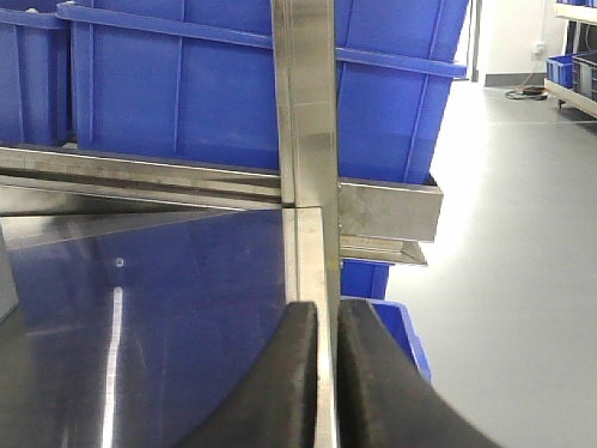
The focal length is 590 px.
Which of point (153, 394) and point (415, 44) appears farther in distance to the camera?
point (415, 44)

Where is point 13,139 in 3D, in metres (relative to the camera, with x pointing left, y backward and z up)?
(0.350, -0.749, 0.105)

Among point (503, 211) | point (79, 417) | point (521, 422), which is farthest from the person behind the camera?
point (503, 211)

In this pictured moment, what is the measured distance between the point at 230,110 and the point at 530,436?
1157 millimetres

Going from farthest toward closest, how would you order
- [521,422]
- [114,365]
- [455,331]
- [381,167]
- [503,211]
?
[503,211], [455,331], [521,422], [381,167], [114,365]

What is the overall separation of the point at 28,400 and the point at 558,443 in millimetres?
1352

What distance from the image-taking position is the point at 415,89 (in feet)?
2.321

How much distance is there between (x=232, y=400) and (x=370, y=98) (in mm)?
664

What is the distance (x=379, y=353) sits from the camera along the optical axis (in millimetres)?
94

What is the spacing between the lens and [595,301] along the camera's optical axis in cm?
197.9

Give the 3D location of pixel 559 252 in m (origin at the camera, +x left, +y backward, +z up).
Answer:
(-1.026, -2.314, -0.111)

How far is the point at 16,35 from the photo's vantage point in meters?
0.688

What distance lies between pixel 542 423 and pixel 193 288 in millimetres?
1266

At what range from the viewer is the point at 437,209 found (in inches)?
28.40

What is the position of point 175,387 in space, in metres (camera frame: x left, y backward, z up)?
(0.077, -0.384, -0.103)

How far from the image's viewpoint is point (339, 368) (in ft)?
0.349

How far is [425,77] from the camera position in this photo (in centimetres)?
70.0

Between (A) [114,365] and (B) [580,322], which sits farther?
(B) [580,322]

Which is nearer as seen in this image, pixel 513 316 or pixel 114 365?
pixel 114 365

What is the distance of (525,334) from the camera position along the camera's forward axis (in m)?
1.823

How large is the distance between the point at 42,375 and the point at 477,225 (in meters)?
2.395

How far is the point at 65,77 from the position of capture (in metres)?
0.736

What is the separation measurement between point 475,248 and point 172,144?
6.152ft
